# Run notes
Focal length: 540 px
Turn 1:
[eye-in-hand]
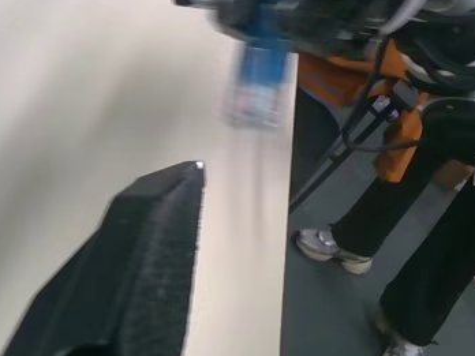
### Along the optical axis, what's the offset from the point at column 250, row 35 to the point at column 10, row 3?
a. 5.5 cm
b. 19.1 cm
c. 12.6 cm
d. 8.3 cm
b.

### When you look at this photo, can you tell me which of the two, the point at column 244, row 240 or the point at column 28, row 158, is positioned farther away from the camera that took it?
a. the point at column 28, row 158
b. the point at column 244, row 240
b.

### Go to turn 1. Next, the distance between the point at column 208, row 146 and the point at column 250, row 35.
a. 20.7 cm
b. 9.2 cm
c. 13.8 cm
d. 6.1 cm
a.

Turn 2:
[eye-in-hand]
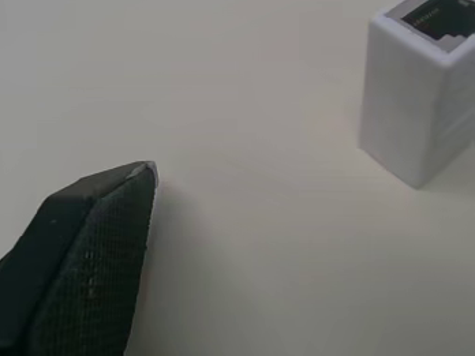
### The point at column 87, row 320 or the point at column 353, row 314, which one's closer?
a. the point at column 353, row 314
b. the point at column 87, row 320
b.

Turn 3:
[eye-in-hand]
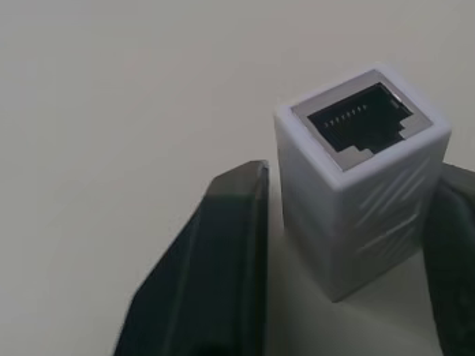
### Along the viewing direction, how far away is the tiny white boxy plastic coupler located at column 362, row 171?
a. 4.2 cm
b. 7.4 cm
b.

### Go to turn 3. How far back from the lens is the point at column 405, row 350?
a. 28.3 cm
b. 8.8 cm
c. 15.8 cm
b.

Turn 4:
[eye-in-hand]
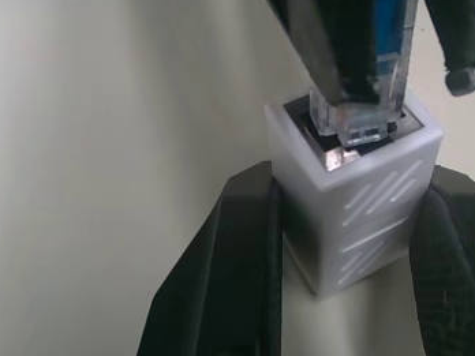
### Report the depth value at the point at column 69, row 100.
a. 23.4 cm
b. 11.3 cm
b.

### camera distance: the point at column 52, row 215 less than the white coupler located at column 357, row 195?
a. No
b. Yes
a.

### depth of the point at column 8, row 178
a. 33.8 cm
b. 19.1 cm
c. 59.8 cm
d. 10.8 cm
d.

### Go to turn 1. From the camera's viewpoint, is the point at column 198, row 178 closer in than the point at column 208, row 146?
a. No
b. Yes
b.

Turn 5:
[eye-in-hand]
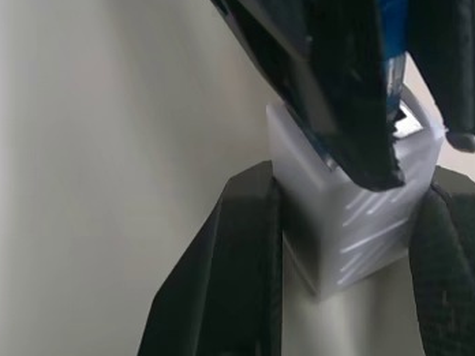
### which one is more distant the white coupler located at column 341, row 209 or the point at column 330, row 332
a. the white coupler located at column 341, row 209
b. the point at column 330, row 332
b.

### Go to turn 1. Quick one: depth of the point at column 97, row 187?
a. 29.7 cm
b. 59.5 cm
a.

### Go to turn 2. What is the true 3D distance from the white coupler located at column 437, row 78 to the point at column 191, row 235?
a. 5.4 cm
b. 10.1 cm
a.

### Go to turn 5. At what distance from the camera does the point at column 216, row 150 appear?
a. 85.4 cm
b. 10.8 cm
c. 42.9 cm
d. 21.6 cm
b.

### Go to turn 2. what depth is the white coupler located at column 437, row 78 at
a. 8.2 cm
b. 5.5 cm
a.

